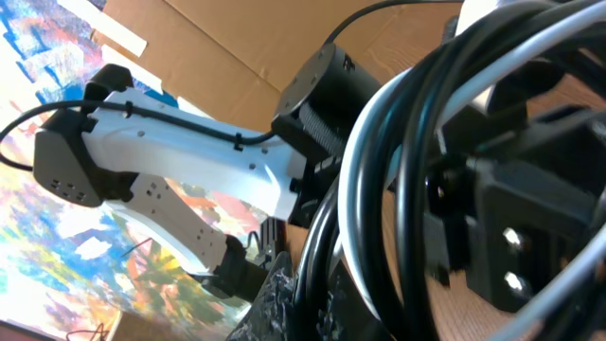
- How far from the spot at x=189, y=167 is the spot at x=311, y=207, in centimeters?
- Looks like 10.6 cm.
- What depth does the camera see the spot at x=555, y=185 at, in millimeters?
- 109 mm, roughly.
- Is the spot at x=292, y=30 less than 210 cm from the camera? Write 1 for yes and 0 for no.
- 1
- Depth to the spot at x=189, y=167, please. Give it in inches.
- Close to 10.0 in.
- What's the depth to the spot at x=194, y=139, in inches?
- Roughly 9.9 in from the viewpoint.
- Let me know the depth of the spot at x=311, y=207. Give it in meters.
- Maybe 0.245 m.
